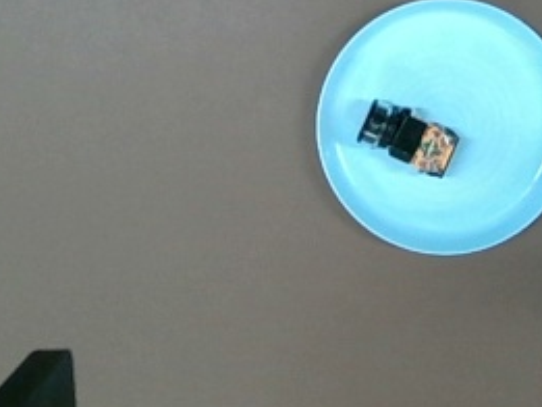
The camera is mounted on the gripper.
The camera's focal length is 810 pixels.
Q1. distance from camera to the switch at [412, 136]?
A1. Roughly 55.7 centimetres.

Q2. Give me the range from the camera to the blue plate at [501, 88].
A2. Roughly 56.9 centimetres.

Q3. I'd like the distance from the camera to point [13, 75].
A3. Roughly 61.8 centimetres.

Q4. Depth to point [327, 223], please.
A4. Roughly 60.9 centimetres.

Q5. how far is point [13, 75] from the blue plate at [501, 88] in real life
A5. Roughly 36.3 centimetres.

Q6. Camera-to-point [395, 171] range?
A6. Roughly 59.2 centimetres.

